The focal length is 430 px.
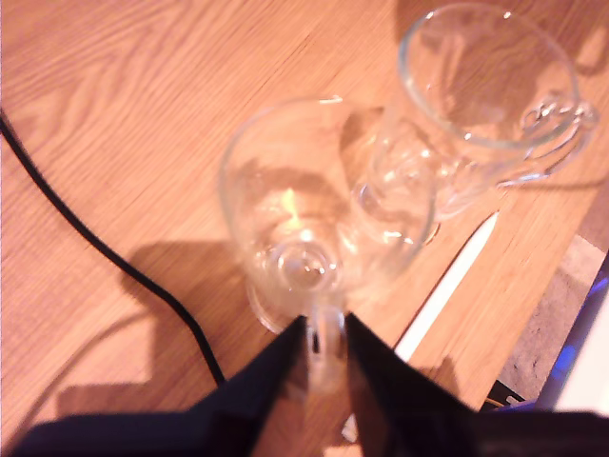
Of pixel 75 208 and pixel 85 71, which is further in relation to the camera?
pixel 85 71

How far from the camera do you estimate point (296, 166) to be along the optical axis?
0.794 feet

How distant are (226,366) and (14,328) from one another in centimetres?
10.0

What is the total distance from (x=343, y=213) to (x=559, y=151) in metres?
0.155

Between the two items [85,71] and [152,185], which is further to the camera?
[85,71]

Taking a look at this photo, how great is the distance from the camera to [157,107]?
0.258m

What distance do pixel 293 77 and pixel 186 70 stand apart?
0.067 metres

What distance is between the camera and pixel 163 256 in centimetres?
22.4

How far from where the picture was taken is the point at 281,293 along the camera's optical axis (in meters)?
0.214

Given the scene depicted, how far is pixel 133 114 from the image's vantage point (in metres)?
0.255

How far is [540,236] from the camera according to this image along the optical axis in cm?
25.5

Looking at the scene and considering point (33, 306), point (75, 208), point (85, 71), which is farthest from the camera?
point (85, 71)

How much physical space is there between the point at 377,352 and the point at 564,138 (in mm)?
246

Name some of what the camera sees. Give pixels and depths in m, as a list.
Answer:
- pen (447, 280): 0.235 m

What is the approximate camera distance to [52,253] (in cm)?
21.8

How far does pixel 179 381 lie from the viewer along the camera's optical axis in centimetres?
20.2

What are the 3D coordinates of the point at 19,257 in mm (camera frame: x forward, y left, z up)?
(216, 147, -10)

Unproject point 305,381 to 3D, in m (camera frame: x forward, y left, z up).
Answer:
(0.119, 0.003, -0.040)
